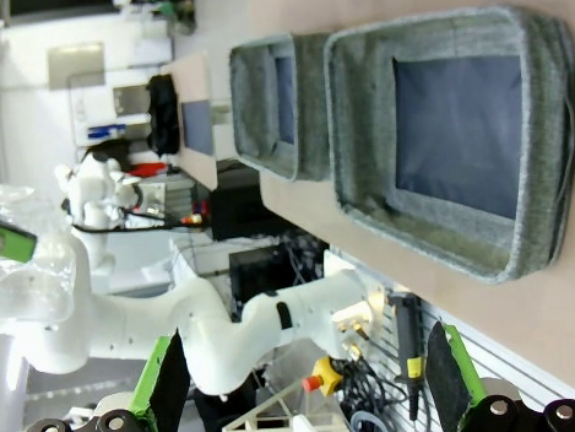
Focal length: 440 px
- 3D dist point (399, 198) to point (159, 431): 48.6 cm
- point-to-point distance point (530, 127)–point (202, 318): 66.5 cm
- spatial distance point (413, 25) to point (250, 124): 50.8 cm
